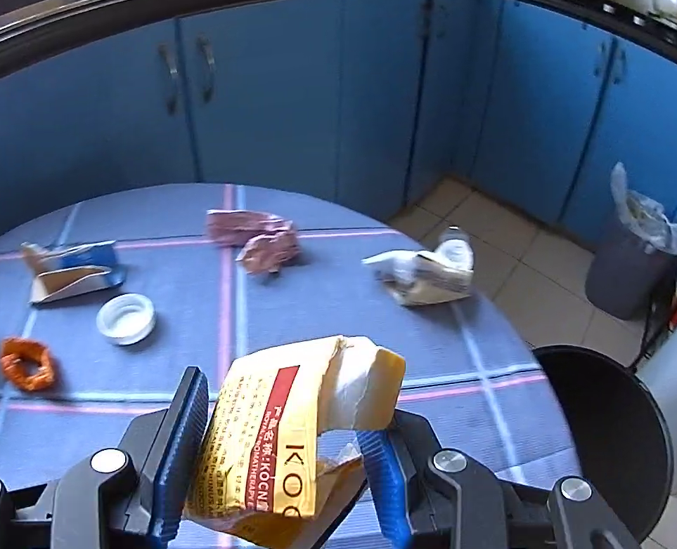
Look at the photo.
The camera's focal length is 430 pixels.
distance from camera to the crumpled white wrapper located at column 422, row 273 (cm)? Approximately 29 centimeters
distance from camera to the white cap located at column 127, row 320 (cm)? Approximately 29 centimeters
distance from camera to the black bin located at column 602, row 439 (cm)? Approximately 40 centimeters
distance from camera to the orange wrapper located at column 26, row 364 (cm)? Approximately 25 centimeters
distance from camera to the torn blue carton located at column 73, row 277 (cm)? Approximately 29 centimeters
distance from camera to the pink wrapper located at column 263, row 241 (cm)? Approximately 33 centimeters
